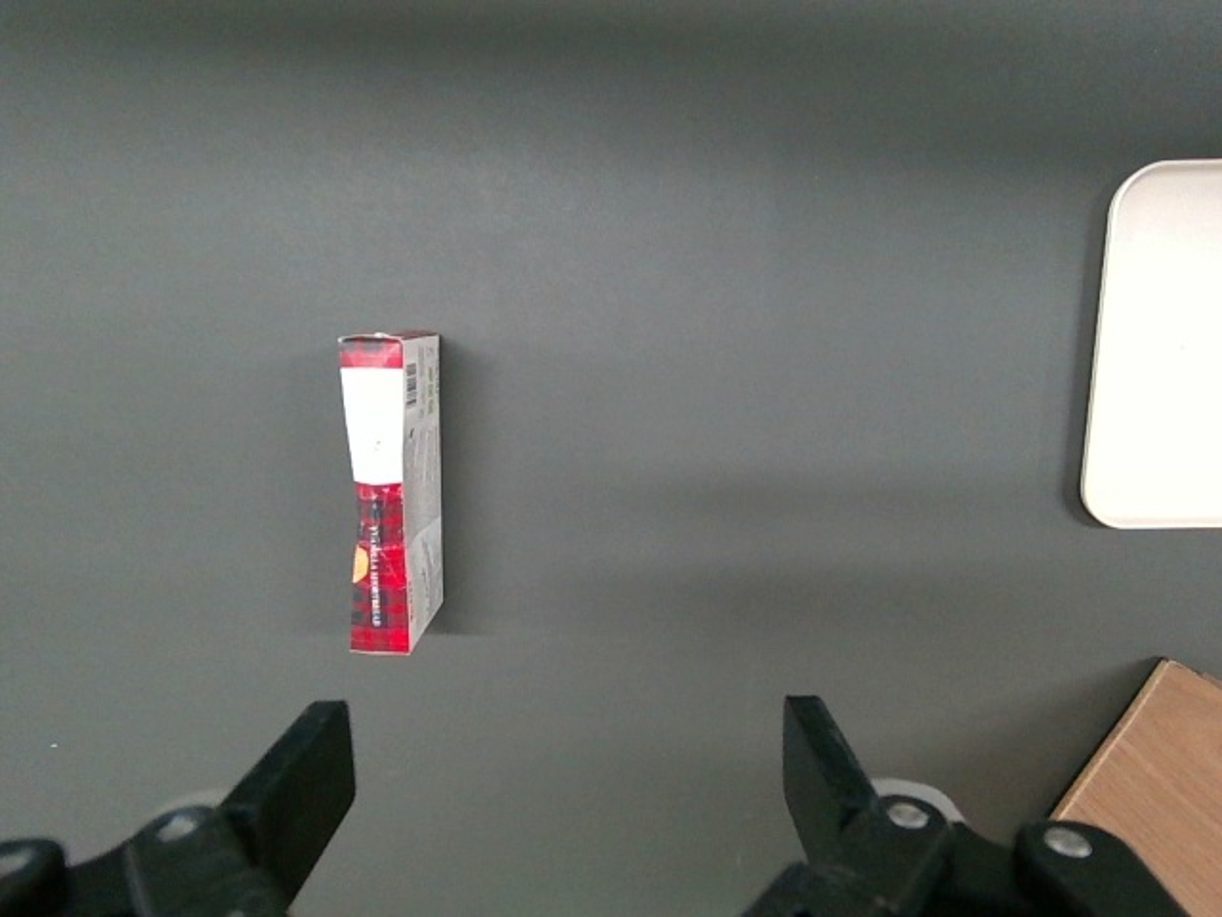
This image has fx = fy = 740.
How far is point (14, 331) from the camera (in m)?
0.509
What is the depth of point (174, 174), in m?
0.498
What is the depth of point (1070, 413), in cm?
53.8
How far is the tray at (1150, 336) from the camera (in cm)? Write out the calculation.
Real span ≈ 25.9 cm
Edge pixels: (1150, 165), (1150, 528)
Span in pixels = 528 - 165 = 363 px
Distance = focal length · real span / span in pixels = 740 · 25.9 / 363 = 52.8 cm
